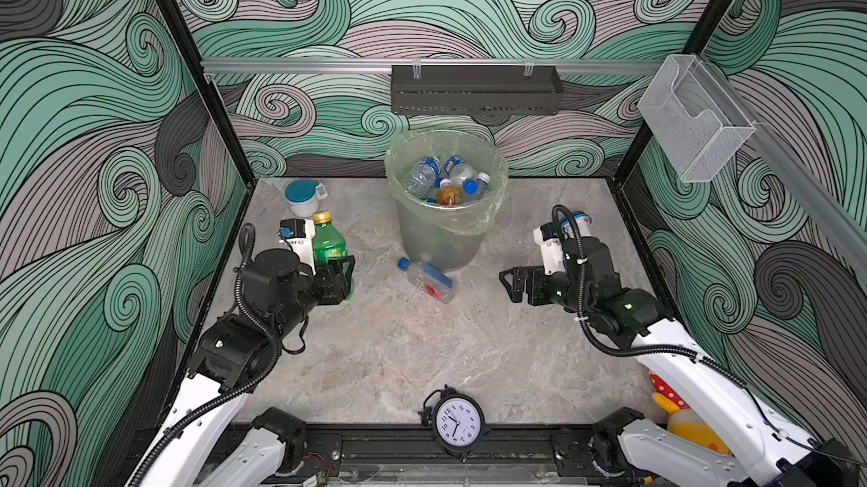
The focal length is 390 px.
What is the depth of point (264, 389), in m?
0.822
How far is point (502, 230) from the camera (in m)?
1.112
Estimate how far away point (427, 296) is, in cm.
97.0
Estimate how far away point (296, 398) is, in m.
0.821
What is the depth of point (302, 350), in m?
0.561
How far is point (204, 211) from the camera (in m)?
1.030
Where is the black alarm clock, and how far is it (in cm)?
(458, 422), 76.3 cm
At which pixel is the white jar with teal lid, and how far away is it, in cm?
(303, 196), 109.5 cm
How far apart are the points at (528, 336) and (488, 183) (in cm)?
36.9
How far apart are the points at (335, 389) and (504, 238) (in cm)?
57.5
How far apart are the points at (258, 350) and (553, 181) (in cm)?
102.5
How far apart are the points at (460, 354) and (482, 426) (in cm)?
16.2
